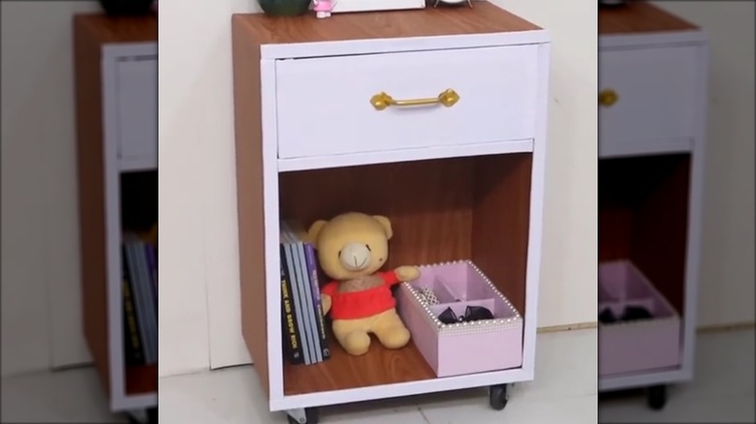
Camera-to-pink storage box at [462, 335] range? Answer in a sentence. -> That's 2.78 meters.
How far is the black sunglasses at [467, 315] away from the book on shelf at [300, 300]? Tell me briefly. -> Around 0.30 meters, point to point.
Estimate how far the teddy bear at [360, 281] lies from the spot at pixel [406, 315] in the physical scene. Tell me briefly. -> Just about 0.10 meters.
